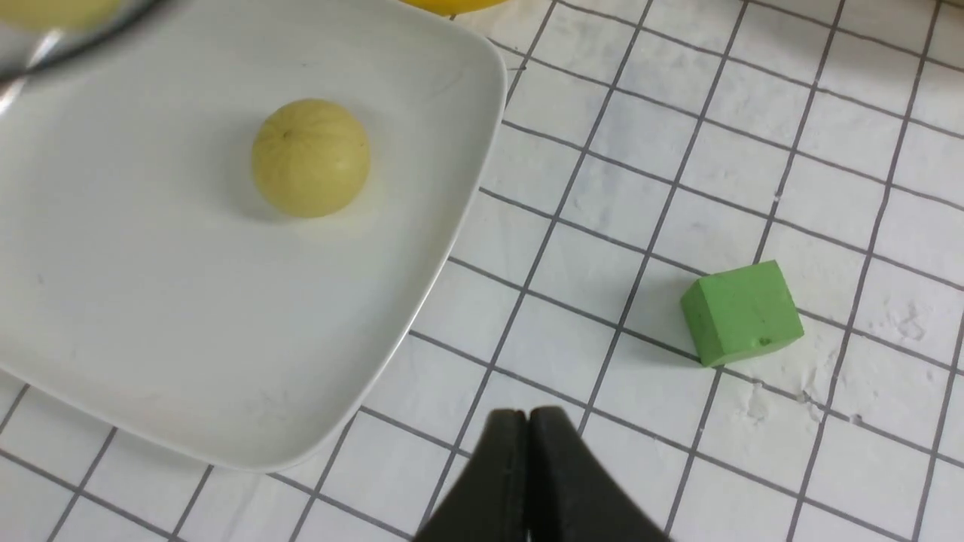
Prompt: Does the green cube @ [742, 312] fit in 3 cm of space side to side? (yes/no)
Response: No

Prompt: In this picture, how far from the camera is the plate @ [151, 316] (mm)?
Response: That's 321 mm.

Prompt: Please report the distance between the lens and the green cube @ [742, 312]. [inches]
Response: 11.2 in or so.

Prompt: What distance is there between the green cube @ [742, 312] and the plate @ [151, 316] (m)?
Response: That's roughly 0.266 m.

